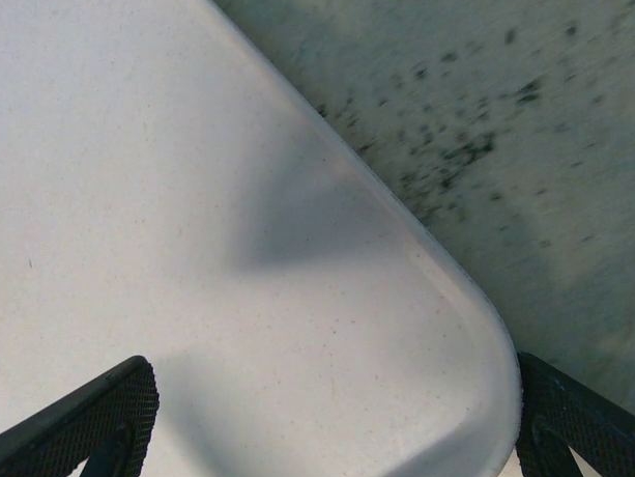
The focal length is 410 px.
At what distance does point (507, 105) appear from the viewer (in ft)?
0.291

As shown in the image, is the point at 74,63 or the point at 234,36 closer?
the point at 234,36

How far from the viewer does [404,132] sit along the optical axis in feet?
0.326

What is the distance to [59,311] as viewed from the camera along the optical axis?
0.543 ft

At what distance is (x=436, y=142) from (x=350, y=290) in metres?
0.043

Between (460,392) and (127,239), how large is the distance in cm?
11.7

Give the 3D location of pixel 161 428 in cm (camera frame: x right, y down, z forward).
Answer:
(-5.7, 6.9, 14.7)

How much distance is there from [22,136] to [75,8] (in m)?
0.056

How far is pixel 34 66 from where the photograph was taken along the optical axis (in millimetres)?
156

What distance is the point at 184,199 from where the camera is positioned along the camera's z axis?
0.130 m

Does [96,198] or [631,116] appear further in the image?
[96,198]

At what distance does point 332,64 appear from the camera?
0.105m

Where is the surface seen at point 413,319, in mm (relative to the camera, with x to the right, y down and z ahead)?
(24, 20, 102)

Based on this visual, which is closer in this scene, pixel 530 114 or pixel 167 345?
pixel 530 114

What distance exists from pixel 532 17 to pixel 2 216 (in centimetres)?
20.7

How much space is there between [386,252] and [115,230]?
0.100m

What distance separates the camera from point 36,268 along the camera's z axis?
169 millimetres

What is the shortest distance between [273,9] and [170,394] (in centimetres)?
12.9

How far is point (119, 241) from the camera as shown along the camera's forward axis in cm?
14.5

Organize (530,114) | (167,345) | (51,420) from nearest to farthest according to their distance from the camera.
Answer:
(51,420) → (530,114) → (167,345)

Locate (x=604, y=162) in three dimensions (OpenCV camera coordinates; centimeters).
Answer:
(5.9, -1.6, 8.2)

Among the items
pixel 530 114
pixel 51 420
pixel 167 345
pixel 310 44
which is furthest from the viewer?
pixel 167 345

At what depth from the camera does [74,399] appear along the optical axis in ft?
0.238
